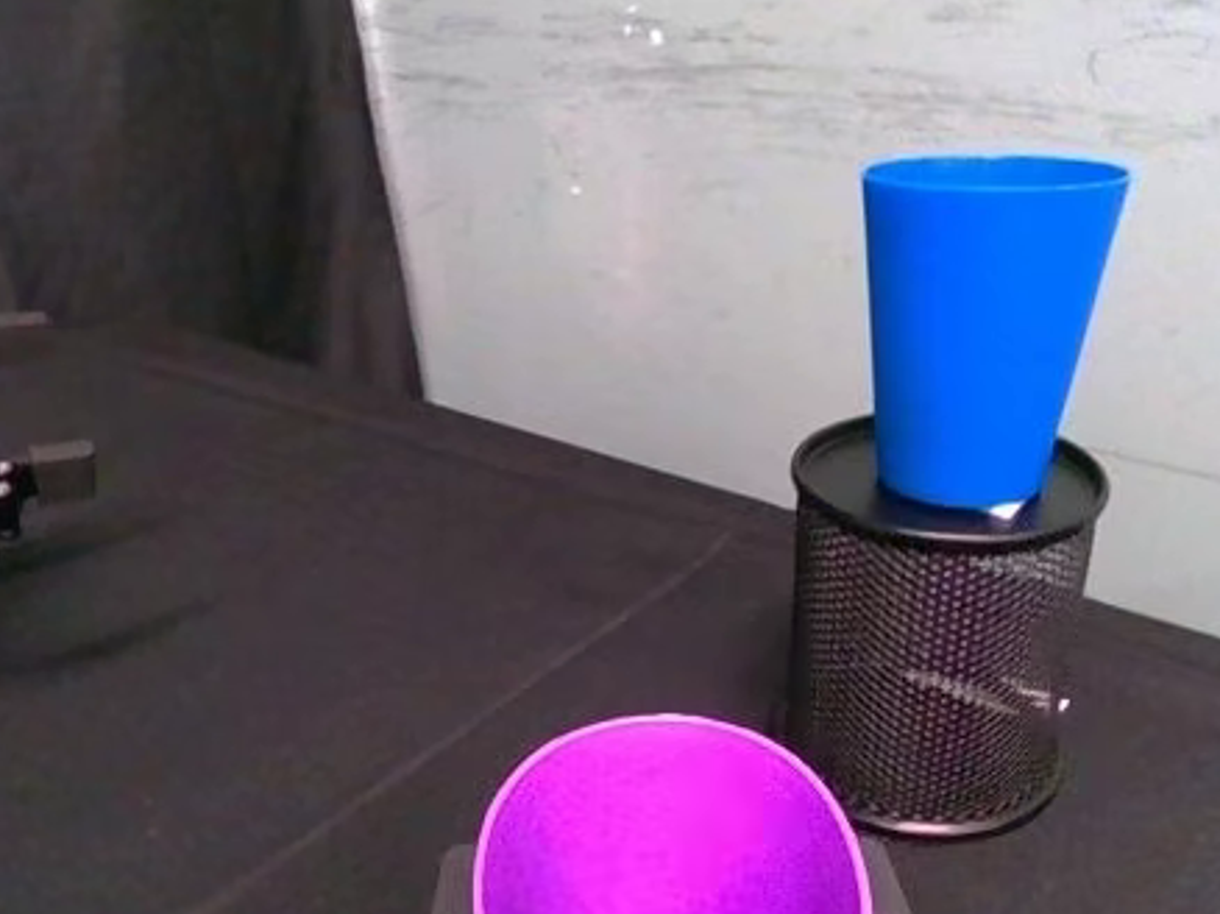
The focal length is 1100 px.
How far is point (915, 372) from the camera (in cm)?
27.5
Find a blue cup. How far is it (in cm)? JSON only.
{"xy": [990, 246], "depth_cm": 25.0}
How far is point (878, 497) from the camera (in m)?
0.29
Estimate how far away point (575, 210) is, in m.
0.90
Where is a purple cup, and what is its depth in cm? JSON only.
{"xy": [669, 868], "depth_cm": 17.1}
